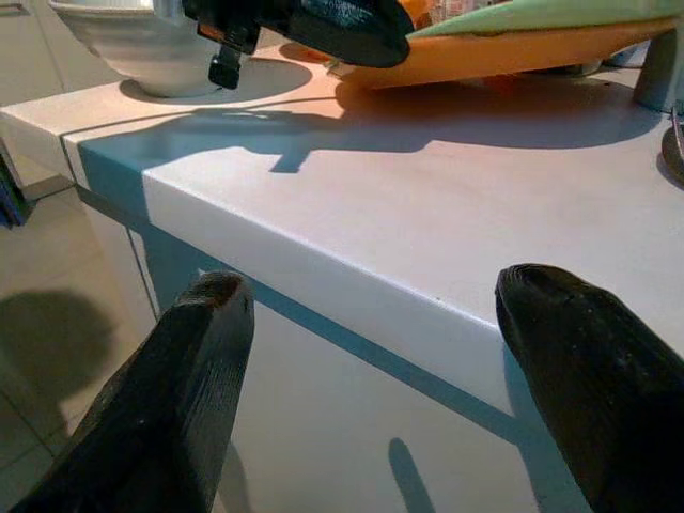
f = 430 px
Question: Is the gap between the camera and the surface at (x=124, y=15) smaller than 400 mm?
Answer: Yes.

Question: what is distance of the surface at (x=626, y=436) to the camera
Answer in mm.
Answer: 60 mm.

Question: Tell me which of the surface at (x=119, y=232) and the surface at (x=106, y=386) sits nearer to the lens.
Answer: The surface at (x=106, y=386).

Question: Is the surface at (x=363, y=115) at less than 100 mm from the camera?
Answer: No.

Question: Report the depth value at the surface at (x=588, y=189). Answer in mm.
Answer: 207 mm.

Question: If I'm looking through this camera, how far away is the surface at (x=460, y=152) (mm)?
Answer: 245 mm.

Question: How much distance lies between the surface at (x=119, y=232) and the surface at (x=363, y=115), point to point (mm)?
Answer: 220 mm.

